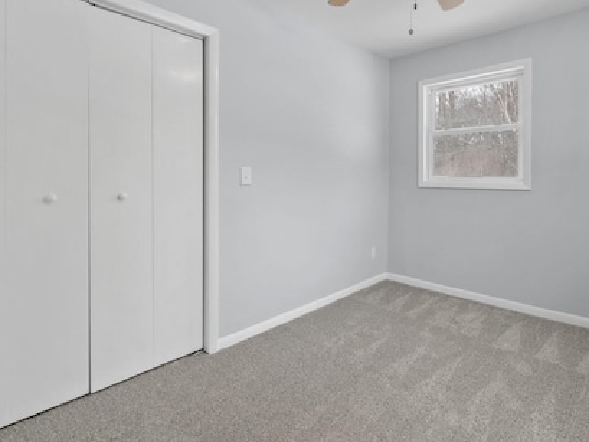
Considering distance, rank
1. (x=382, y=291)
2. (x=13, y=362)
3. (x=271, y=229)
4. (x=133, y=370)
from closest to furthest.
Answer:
(x=13, y=362) < (x=133, y=370) < (x=271, y=229) < (x=382, y=291)

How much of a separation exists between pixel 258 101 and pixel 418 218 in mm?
1945

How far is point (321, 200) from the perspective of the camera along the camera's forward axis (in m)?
3.04

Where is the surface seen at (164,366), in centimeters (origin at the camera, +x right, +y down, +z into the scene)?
(-73, 84, 231)

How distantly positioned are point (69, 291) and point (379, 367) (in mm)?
1679

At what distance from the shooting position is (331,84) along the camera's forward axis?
2.98m

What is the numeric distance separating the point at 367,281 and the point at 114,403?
2.28 m

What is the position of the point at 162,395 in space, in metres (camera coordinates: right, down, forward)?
(-0.65, 0.88, 2.03)

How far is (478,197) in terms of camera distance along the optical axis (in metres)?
2.90

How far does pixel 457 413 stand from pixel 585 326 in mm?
1556

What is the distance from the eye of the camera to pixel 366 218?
3481 millimetres

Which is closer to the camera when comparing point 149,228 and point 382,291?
point 149,228

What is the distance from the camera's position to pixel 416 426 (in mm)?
1601

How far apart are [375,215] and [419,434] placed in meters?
2.26

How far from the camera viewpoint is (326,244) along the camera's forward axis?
123 inches

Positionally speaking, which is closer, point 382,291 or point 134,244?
point 134,244

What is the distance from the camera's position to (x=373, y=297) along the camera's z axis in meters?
3.25

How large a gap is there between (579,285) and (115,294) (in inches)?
121

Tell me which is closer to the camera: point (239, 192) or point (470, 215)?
point (239, 192)

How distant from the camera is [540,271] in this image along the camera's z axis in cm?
257

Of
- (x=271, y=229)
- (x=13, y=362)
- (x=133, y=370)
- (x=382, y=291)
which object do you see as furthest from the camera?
(x=382, y=291)

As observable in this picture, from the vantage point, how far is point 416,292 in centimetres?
329

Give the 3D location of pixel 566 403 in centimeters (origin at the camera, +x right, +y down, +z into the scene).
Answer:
(135, 90, 162)
